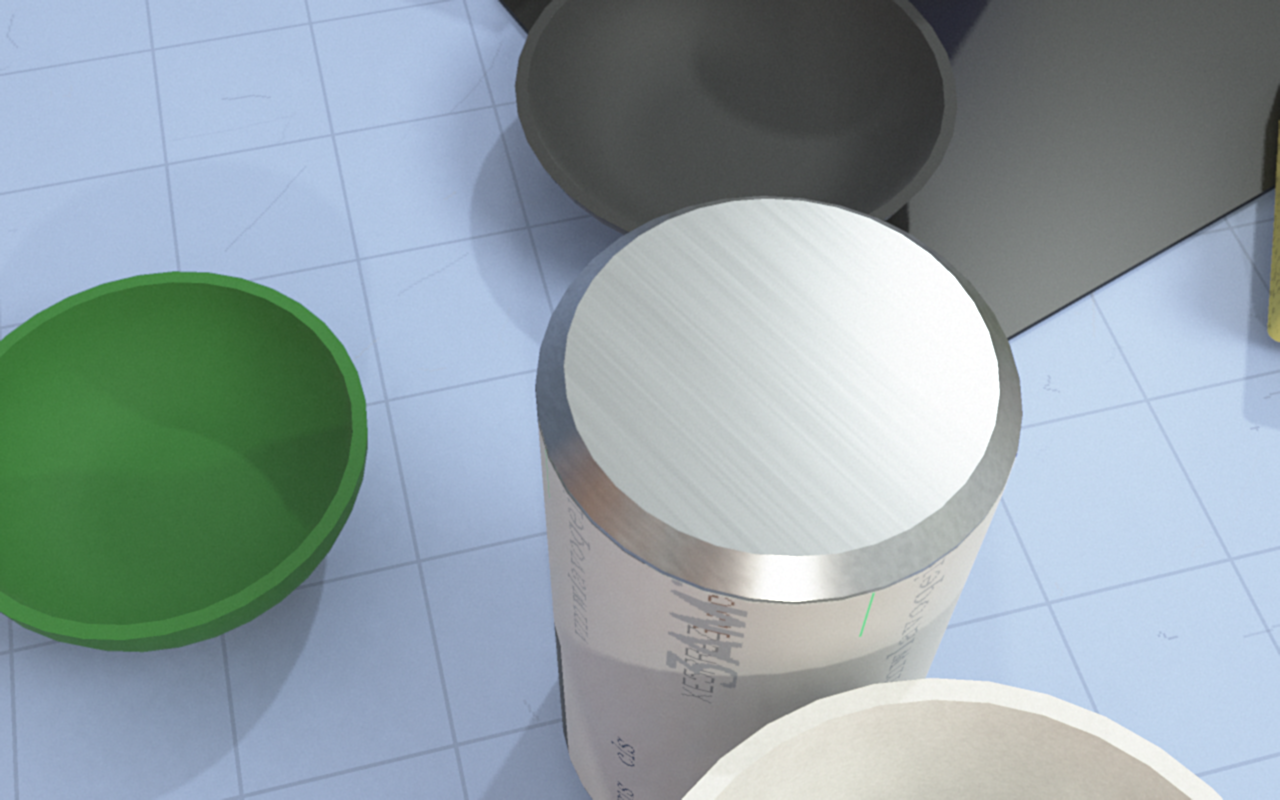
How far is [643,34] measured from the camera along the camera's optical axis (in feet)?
1.298

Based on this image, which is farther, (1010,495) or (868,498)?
(1010,495)

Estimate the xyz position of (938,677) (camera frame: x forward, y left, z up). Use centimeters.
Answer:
(31.1, -6.1, -5.6)

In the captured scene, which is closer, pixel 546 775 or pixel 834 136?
pixel 546 775

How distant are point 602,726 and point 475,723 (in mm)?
59

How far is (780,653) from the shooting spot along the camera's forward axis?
203 mm

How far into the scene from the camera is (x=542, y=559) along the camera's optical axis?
0.325m

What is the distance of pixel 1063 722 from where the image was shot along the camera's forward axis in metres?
0.201

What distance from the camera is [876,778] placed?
0.218 meters

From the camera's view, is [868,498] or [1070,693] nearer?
[868,498]

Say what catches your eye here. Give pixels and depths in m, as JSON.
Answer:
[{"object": "bowl", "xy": [171, 459], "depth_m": 0.333}]

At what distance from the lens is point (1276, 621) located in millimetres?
319

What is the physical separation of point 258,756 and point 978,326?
6.75 inches

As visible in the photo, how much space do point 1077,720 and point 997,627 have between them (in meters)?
0.118

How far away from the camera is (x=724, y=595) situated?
191 mm

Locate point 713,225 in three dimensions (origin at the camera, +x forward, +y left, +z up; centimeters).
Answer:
(21.8, -1.0, 2.5)

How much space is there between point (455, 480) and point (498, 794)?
0.235 ft

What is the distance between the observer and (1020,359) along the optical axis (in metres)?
0.355
